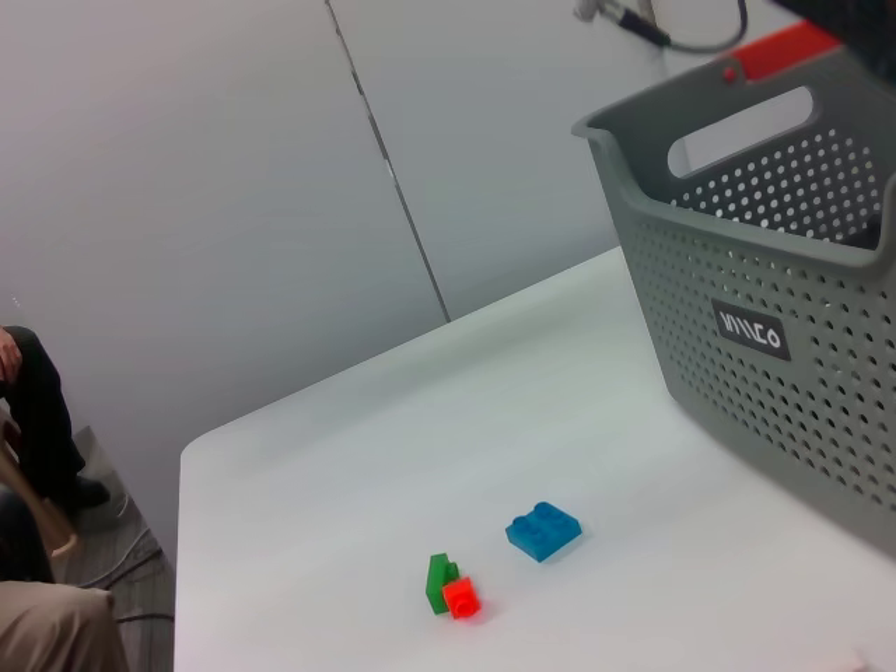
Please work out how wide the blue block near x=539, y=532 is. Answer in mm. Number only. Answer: 34
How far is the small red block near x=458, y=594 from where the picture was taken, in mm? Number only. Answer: 460
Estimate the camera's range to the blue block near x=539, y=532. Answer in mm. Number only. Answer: 491
